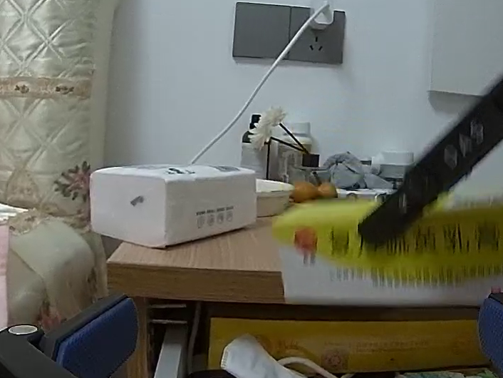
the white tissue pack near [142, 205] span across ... 2.4 inches.
